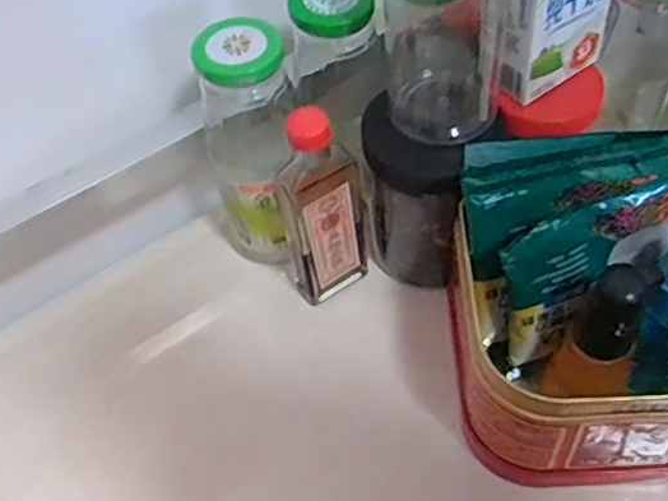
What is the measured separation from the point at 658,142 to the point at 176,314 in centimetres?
31.5

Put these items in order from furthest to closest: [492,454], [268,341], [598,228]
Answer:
[268,341] > [492,454] > [598,228]

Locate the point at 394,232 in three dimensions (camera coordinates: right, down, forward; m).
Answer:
(0.038, -0.011, 0.473)

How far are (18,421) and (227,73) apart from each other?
0.826ft

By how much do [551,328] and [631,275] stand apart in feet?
0.233

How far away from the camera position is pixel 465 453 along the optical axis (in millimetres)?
431

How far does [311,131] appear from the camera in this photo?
39.2cm

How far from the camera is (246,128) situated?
1.609 ft

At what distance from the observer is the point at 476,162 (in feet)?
1.268

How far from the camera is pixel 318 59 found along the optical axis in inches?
17.59

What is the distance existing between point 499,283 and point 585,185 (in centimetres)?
7.1

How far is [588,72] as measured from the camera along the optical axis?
0.455 meters

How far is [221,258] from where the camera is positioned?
53.0cm

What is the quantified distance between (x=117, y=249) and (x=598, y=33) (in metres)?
0.369

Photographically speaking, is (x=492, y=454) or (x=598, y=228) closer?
(x=598, y=228)

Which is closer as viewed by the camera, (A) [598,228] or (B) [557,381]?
(A) [598,228]

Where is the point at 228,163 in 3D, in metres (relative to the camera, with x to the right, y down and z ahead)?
(-0.069, -0.057, 0.497)

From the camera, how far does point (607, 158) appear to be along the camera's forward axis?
37.8 centimetres

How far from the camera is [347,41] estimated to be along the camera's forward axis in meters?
0.438

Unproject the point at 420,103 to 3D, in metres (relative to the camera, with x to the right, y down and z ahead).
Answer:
(0.050, -0.085, 0.438)

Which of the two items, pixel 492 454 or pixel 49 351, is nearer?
pixel 492 454

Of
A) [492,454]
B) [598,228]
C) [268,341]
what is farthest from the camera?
[268,341]

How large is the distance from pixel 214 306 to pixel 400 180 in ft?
0.532
